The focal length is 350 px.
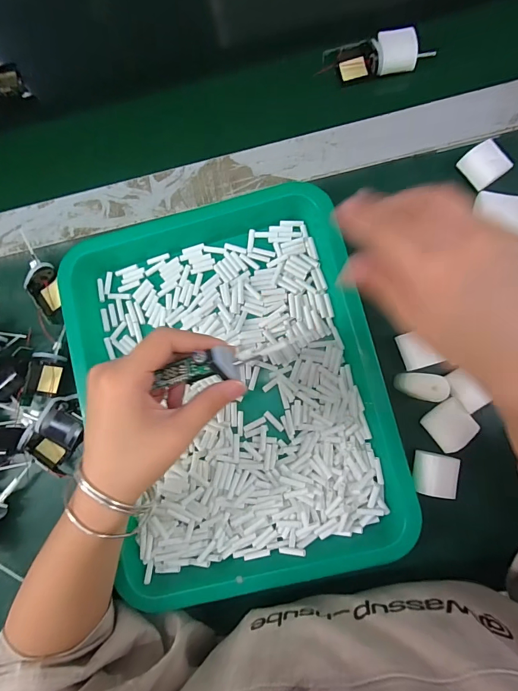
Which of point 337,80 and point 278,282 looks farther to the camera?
point 337,80

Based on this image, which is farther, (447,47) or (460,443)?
(447,47)

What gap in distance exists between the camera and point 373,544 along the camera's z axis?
29.0cm

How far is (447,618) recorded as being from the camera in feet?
0.747

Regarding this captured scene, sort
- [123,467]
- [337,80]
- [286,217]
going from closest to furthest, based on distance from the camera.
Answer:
[123,467]
[286,217]
[337,80]

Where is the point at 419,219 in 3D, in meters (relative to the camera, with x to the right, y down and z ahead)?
(0.086, -0.068, 0.190)

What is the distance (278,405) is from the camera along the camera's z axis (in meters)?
0.326

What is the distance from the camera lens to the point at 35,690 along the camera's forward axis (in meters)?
0.226

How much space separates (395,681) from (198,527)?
176mm

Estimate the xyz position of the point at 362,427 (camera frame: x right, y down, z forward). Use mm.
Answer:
(90, 72, 309)

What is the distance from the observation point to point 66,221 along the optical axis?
0.368 meters

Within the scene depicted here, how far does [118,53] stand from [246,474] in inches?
45.24

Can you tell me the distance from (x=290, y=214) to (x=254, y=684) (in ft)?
1.140

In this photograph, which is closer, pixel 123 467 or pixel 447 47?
pixel 123 467

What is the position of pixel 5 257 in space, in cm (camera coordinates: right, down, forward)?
(-26.5, -9.1, 36.9)

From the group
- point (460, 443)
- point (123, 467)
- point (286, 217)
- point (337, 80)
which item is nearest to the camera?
point (123, 467)

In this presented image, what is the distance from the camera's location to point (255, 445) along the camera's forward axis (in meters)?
0.321

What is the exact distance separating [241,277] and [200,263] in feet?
0.142

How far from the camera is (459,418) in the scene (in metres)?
0.297

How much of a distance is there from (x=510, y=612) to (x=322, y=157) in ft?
1.296

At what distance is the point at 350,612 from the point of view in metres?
0.256

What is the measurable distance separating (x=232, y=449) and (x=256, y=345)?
97mm

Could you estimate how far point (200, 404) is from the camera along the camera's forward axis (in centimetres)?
21.2
